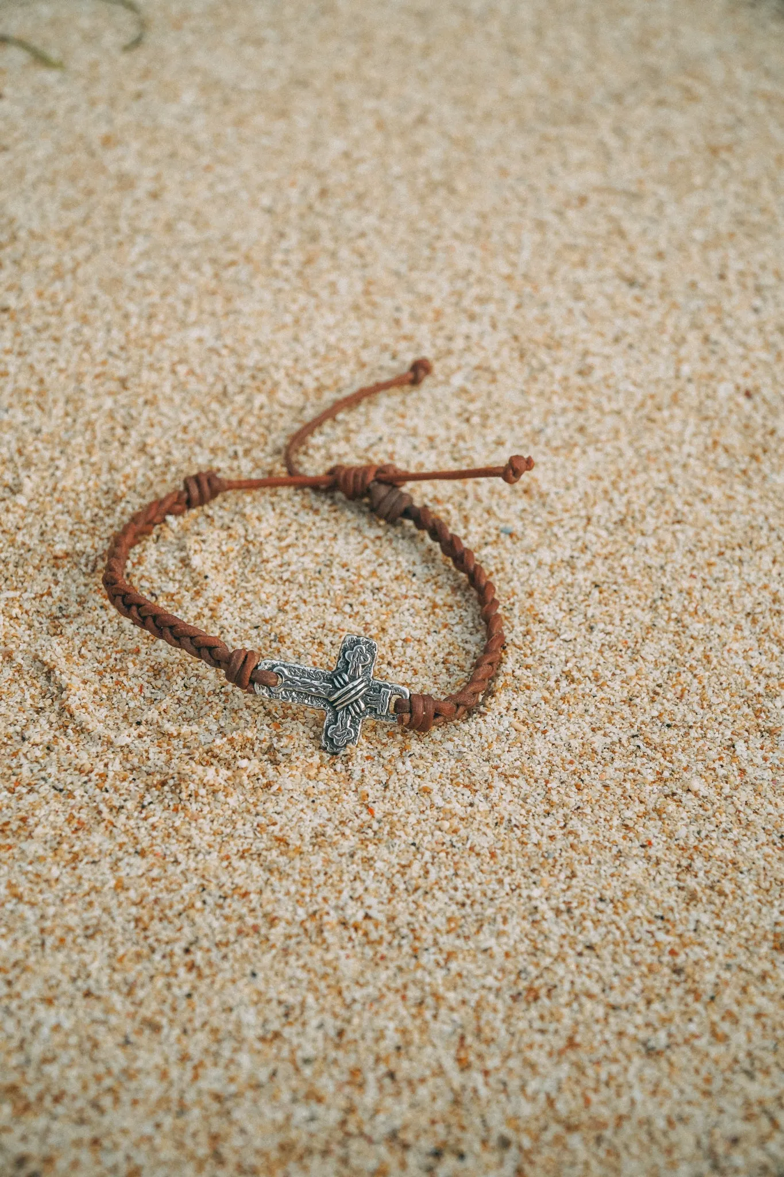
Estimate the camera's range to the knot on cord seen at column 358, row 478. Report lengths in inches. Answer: 9.8
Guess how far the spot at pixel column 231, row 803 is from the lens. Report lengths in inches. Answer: 8.4
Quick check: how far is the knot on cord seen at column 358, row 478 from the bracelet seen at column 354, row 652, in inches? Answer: 1.8
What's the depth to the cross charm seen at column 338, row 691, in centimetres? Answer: 21.7
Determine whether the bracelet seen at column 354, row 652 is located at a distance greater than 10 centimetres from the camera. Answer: yes
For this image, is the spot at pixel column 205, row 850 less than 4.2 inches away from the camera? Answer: no
